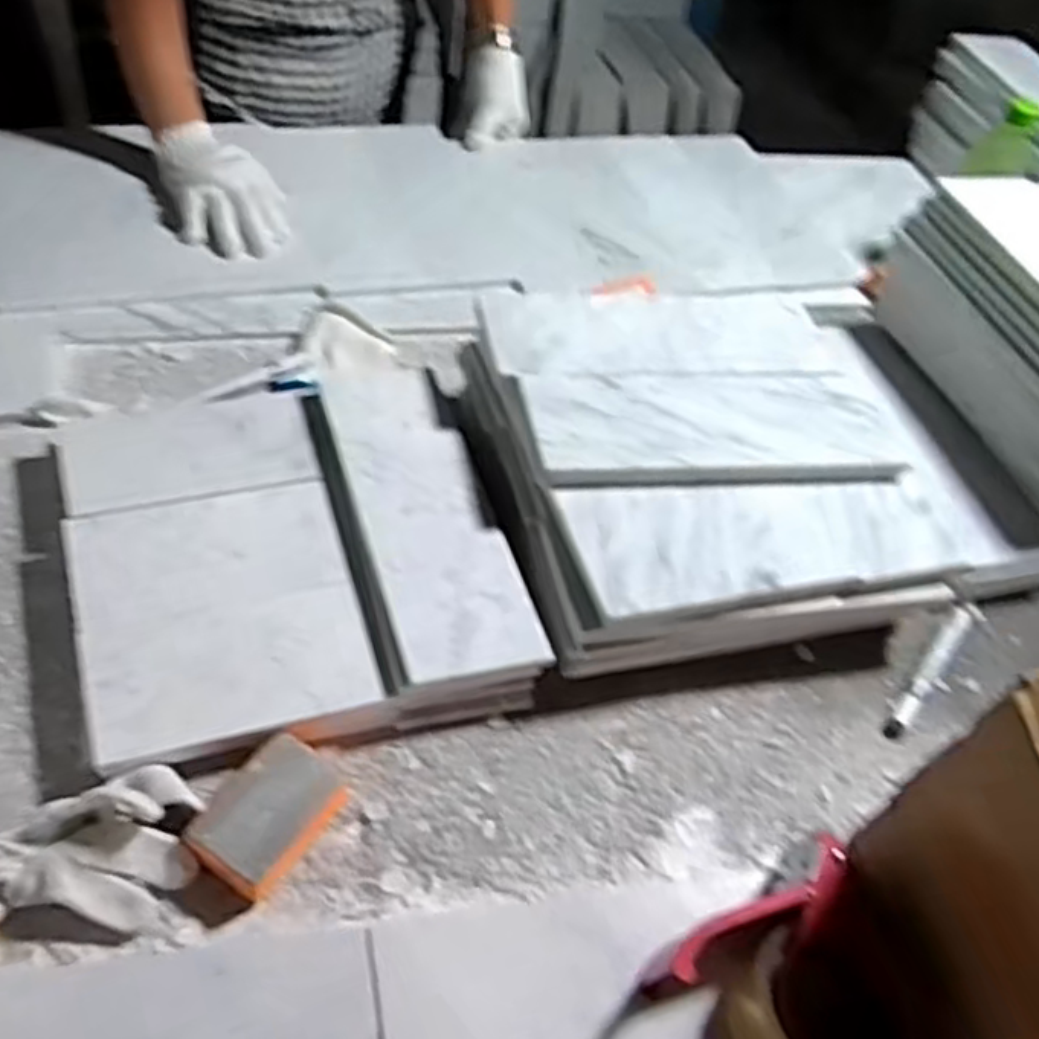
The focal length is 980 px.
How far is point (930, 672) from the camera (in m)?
0.785
